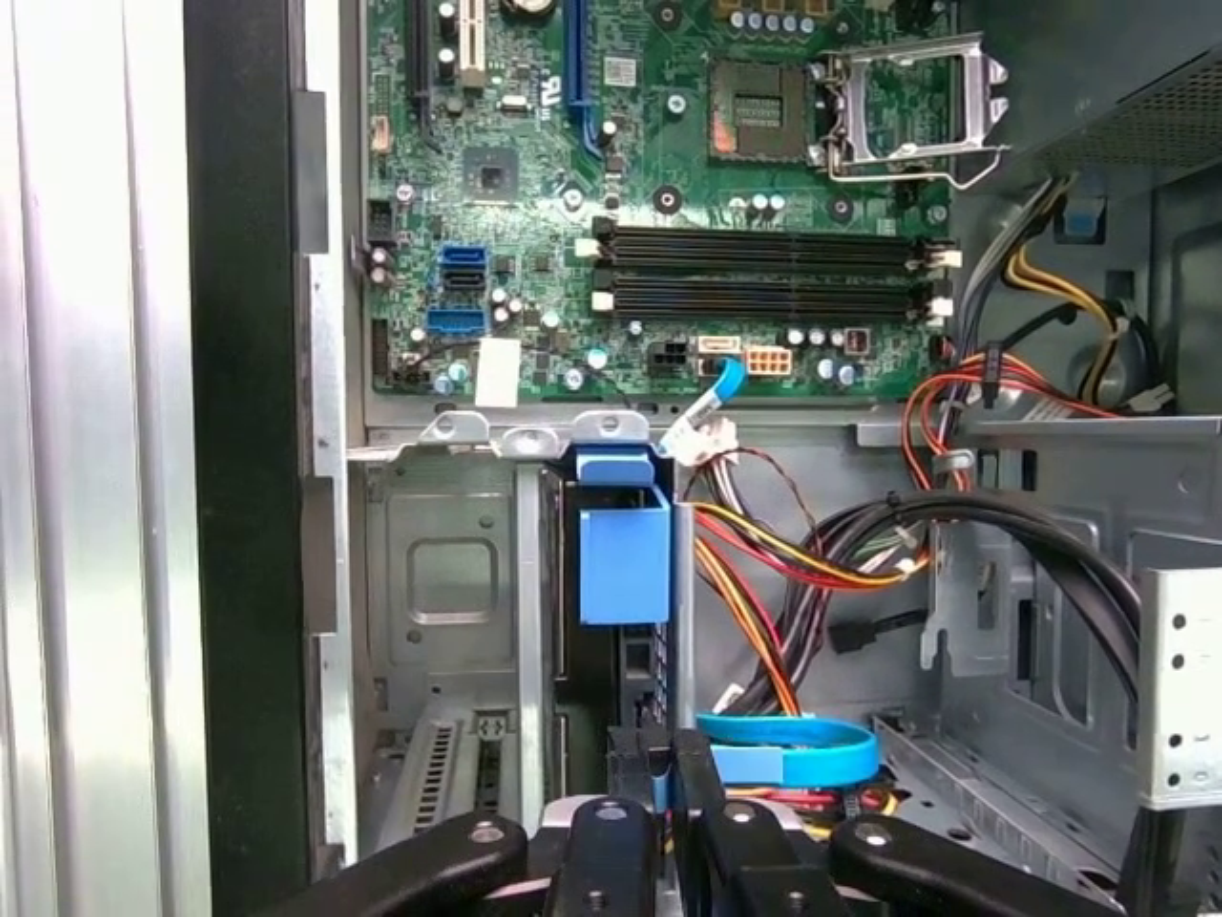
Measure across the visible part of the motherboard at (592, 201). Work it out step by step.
Physical size ≈ 24.0 cm
Edges: (365, 201), (948, 201)
Size in the image = 948 - 365 = 583 px
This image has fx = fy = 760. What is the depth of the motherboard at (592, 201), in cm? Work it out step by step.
Distance from the camera = focal length × physical size / size in the image = 760 × 24.0 / 583 = 31.3 cm
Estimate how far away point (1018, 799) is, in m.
0.273
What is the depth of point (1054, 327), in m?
0.342
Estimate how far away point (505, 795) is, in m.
0.242
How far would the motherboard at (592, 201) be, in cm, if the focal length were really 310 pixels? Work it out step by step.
Distance from the camera = focal length × physical size / size in the image = 310 × 24.0 / 583 = 12.8 cm
